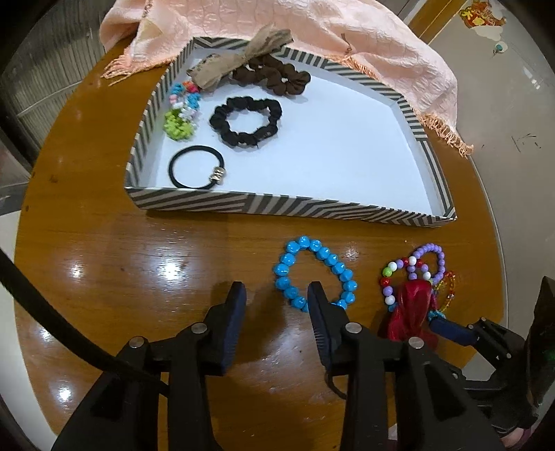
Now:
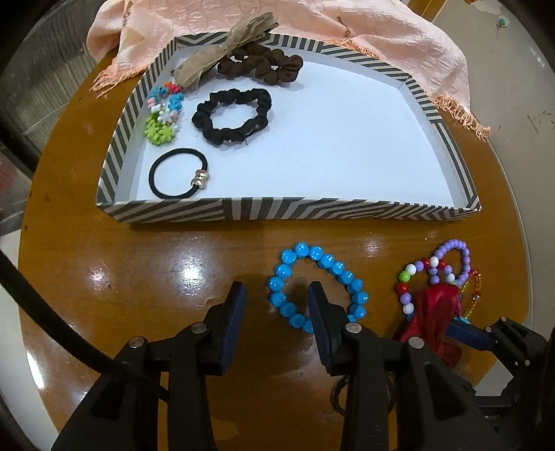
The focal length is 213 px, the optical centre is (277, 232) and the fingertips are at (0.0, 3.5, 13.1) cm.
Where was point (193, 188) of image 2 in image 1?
[212, 182]
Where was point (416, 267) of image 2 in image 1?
[397, 265]
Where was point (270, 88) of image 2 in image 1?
[280, 100]
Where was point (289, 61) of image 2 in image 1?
[299, 77]
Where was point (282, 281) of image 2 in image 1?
[287, 268]
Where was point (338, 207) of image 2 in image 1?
[337, 208]
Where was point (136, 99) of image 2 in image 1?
[159, 93]
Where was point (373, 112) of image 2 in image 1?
[367, 128]
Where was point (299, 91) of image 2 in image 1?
[304, 104]
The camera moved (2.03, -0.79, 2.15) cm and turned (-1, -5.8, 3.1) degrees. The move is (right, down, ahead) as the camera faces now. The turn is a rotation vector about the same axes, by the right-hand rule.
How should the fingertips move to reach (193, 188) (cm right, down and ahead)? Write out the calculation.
In image 1: (212, 182)
Lens distortion: small
With the camera's turn undone = (212, 182) rotated by (1, 5.8, -3.1) degrees = (232, 182)
Shift in x = 232 - 193 = 39 px
Pixels from centre = 232 - 277 = -45 px
Depth = (focal length · move right - pixels from centre · move ahead) / shift = (213 · 2.03 - (-45) · 2.15) / 39 = (432.39 - (-96.75)) / 39 = 529.14 / 39 = 13.6 cm
Right of the camera ≈ -5.8 cm
Down from the camera ≈ -3.1 cm
From the fingertips = (right, down, depth) - fingertips = (-5.8, -3.1, 13.6) - (0.0, 3.5, 13.1) = (-5.8, -6.6, 0.5) cm
Would closing now pinch that exact spot? no
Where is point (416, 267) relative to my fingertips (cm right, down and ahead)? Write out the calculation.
In image 1: (397, 265)
Lens distortion: too large to triangulate
Depth ≈ 14.6 cm
Right of the camera ≈ 11.4 cm
Down from the camera ≈ 2.8 cm
From the fingertips = (right, down, depth) - fingertips = (11.4, 2.8, 14.6) - (0.0, 3.5, 13.1) = (11.4, -0.7, 1.5) cm
Would closing now pinch that exact spot? no
